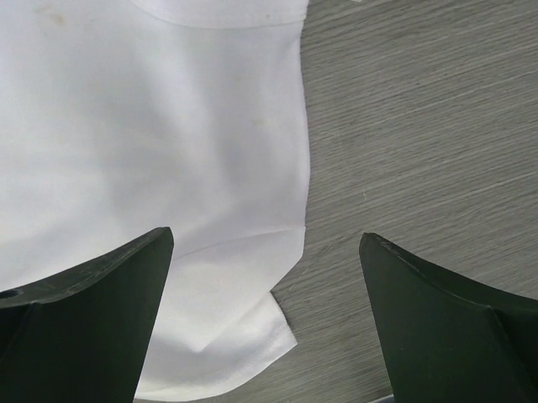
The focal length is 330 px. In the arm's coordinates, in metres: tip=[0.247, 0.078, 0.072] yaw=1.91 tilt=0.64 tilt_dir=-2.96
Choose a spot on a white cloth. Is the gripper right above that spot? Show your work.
White cloth: pixel (145, 122)
Going straight down, the gripper lands at: (255, 206)
Gap right in the picture ≈ -0.062 m
Gap up in the picture ≈ 0.052 m
Picture right, in the arm's axes = (cos(yaw), sin(yaw)) = (cos(1.91), sin(1.91)) = (-0.333, 0.943)
Picture up, in the arm's axes = (-sin(yaw), cos(yaw)) = (-0.943, -0.333)
Move = gap right · picture right + gap up · picture up = -0.062 · (-0.333, 0.943) + 0.052 · (-0.943, -0.333) = (-0.028, -0.076) m
Goal = tip + move = (0.247, 0.078) + (-0.028, -0.076) = (0.219, 0.002) m
Distance to move = √((-0.028)² + (-0.076)²) = 0.081 m
Lined up (within 0.02 m)? 0.081 ≥ 0.02, so no
